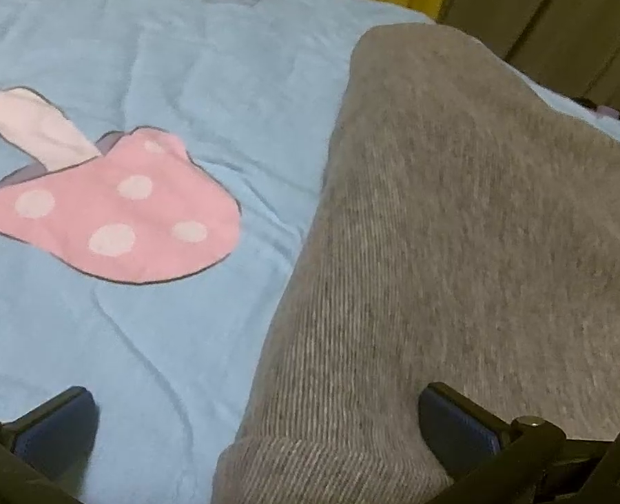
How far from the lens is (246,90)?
29.9 cm

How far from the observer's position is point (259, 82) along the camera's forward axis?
31.1cm

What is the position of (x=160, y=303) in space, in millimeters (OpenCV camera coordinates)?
(-55, 19, 184)

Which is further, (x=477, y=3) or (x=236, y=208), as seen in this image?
(x=477, y=3)

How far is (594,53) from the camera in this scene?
1065 mm

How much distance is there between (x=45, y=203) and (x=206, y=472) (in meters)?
0.128

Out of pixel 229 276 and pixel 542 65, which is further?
pixel 542 65

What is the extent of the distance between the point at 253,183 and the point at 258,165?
1.4 centimetres

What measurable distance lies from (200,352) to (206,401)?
0.75 inches

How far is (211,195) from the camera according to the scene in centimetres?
22.9

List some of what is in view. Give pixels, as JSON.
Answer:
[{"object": "pants", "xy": [490, 252]}]

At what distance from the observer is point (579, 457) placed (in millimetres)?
83

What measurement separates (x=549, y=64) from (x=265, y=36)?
3.381 feet

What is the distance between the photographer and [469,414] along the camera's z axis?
0.352ft

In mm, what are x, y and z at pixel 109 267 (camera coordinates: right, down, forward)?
(-76, 6, 186)

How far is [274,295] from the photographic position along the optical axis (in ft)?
0.670

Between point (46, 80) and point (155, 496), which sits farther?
point (46, 80)

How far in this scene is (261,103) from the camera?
0.968 feet
